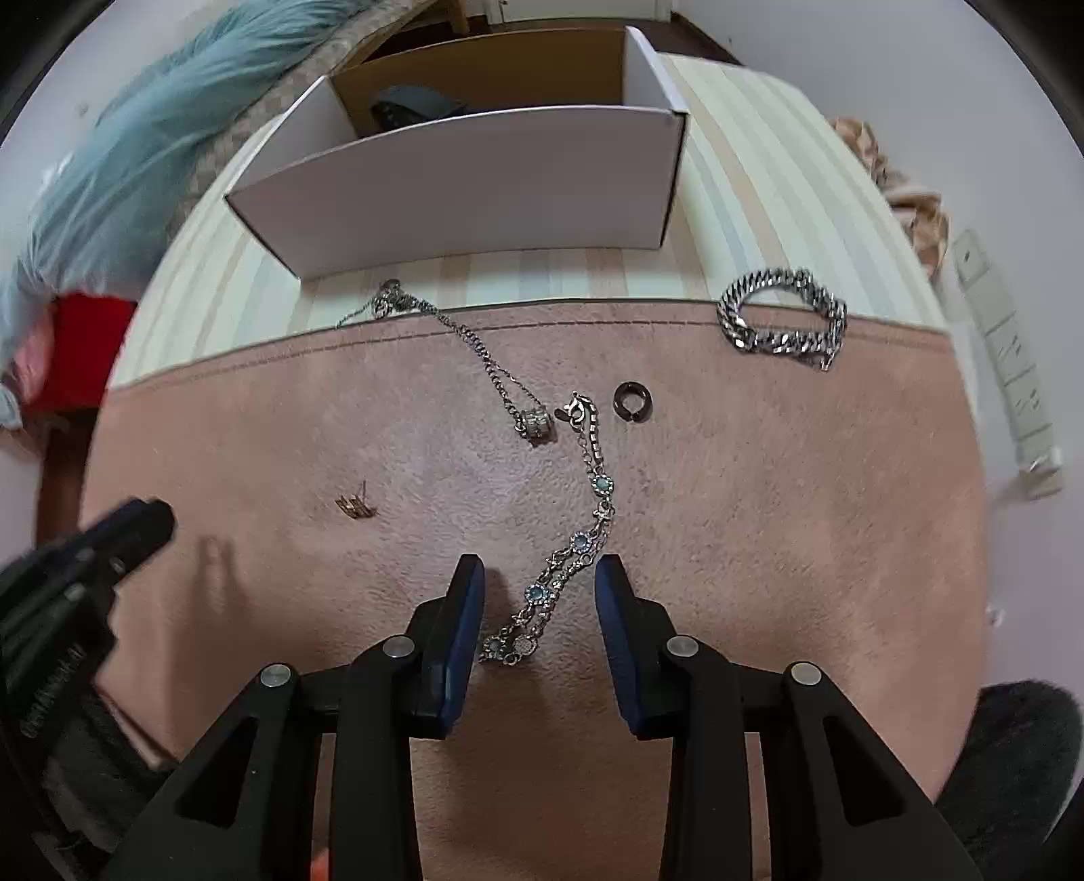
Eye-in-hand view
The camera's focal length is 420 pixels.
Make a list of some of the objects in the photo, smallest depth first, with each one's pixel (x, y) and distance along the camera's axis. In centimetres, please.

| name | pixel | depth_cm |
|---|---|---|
| white cardboard box | [568, 137] | 10.8 |
| silver chain bracelet | [516, 641] | 12.5 |
| silver pendant necklace | [519, 638] | 12.6 |
| gold earring | [354, 506] | 13.6 |
| silver chain bracelet | [820, 349] | 14.0 |
| beige patterned cloth | [764, 179] | 17.2 |

